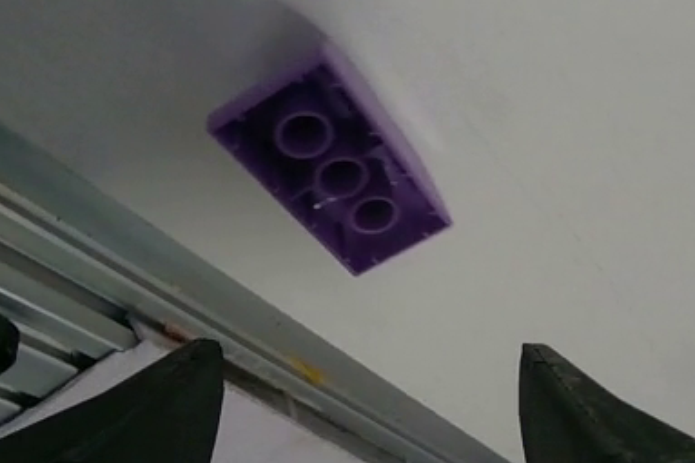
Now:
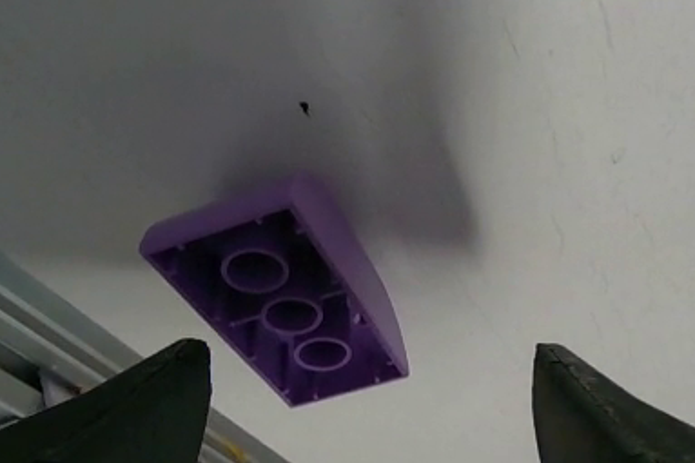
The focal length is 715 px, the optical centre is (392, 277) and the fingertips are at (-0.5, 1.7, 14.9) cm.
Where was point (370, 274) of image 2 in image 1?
[402, 136]
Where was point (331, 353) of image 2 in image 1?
[380, 214]
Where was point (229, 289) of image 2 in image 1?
[285, 159]
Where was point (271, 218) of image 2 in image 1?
[311, 76]
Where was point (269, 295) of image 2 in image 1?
[319, 158]
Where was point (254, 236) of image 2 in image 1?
[299, 99]
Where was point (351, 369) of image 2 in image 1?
[400, 228]
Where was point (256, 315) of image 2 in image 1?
[311, 184]
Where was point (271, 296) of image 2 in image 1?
[321, 160]
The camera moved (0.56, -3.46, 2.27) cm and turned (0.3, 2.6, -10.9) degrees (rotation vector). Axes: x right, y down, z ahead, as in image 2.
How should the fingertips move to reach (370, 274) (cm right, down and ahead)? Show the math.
Match in image 1: (402, 136)
Lens distortion: small
With the camera's turn undone = (402, 136) rotated by (-0.3, -2.6, 10.9) degrees = (396, 141)
Shift in y = 141 - 274 = -133 px
Pixels from centre = 141 - 277 = -136 px
Depth = (focal length * move down - pixels from centre * move ahead) / shift = (715 * (-3.46) - (-136) * 2.27) / (-133) = (-2473.9 - (-308.72)) / (-133) = -2165.18 / (-133) = 16.3 cm
Right of the camera = (x - centre x) * depth / focal length = (370 - 392) * 16.3 / 715 = -0.5 cm
Down from the camera = (y - centre y) * depth / focal length = (274 - 277) * 16.3 / 715 = -0.1 cm
Offset = (right, down, depth) - fingertips = (-0.5, -0.1, 16.3) - (-0.5, 1.7, 14.9) = (0.0, -1.8, 1.4) cm
Between the fingers? no
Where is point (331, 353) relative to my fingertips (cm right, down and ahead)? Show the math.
Match in image 1: (380, 214)
Lens distortion: small
With the camera's turn undone = (380, 214) rotated by (-0.3, -2.6, 10.9) degrees = (360, 213)
Shift in y = 213 - 353 = -140 px
Pixels from centre = 213 - 277 = -64 px
Depth = (focal length * move down - pixels from centre * move ahead) / shift = (715 * (-3.46) - (-64) * 2.27) / (-140) = (-2473.9 - (-145.28)) / (-140) = -2328.62 / (-140) = 16.6 cm
Right of the camera = (x - centre x) * depth / focal length = (331 - 392) * 16.6 / 715 = -1.4 cm
Down from the camera = (y - centre y) * depth / focal length = (353 - 277) * 16.6 / 715 = 1.8 cm
Offset = (right, down, depth) - fingertips = (-1.4, 1.8, 16.6) - (-0.5, 1.7, 14.9) = (-0.9, 0.1, 1.7) cm
Between the fingers? maybe
